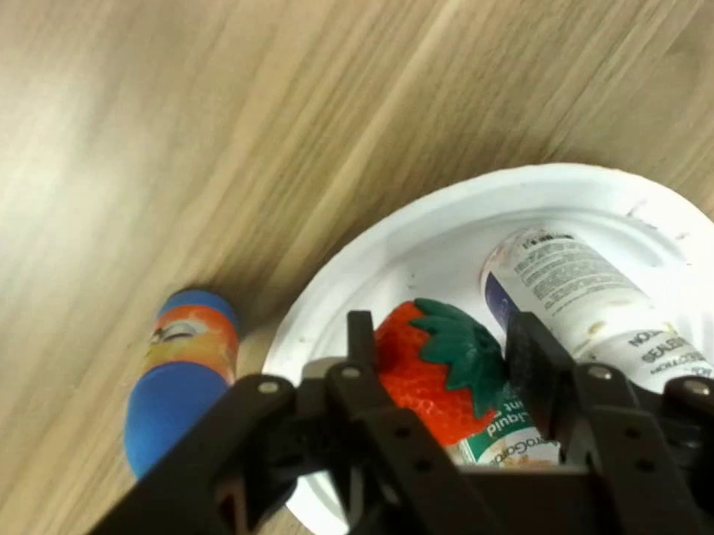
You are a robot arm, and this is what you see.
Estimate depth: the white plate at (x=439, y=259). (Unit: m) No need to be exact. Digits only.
0.22
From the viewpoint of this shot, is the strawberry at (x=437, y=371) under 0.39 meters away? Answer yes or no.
Yes
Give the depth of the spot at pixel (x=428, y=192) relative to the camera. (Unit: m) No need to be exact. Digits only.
0.21
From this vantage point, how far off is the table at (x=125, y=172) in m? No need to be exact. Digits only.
0.19
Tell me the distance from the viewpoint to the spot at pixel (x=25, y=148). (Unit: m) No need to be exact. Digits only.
0.18
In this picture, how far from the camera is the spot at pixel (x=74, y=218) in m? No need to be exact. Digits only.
0.20
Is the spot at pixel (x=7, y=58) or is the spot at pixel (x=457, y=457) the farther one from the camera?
spot at pixel (x=457, y=457)
